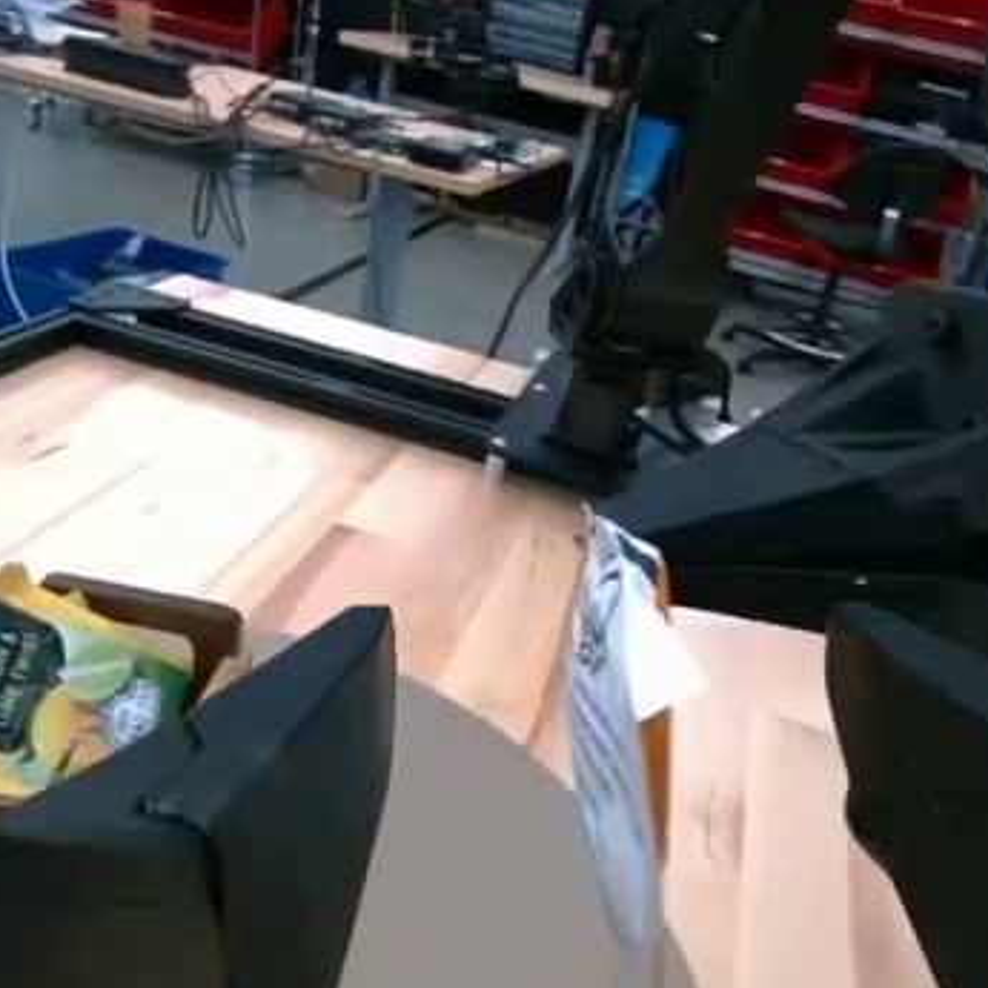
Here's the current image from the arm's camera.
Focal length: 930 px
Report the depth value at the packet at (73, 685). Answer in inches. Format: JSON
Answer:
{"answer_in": 11.2}
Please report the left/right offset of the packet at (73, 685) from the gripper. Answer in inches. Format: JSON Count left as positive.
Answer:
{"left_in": 6.0}
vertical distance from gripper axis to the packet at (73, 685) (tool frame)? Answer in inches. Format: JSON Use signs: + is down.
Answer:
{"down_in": 3.9}
